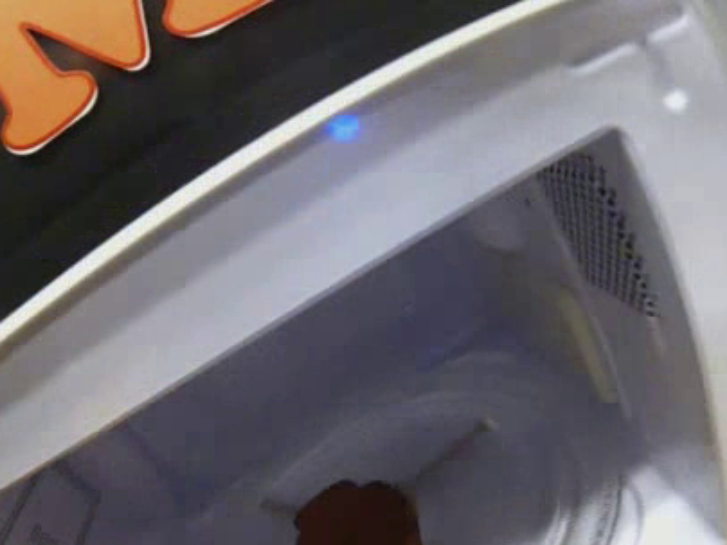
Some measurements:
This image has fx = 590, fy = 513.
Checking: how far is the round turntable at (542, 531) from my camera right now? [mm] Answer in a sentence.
Seen from the camera, the round turntable at (542, 531) lies at a depth of 215 millimetres.
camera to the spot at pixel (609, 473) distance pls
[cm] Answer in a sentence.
The camera is separated from the spot at pixel (609, 473) by 22.5 centimetres.
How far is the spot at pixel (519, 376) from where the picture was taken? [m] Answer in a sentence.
Looking through the camera, the spot at pixel (519, 376) is about 0.309 metres away.
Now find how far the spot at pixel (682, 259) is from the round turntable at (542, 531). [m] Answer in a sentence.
From the round turntable at (542, 531) to the spot at pixel (682, 259) it is 0.157 metres.
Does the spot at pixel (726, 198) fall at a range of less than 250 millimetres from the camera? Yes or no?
yes
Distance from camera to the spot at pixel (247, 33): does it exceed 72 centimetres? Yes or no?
no
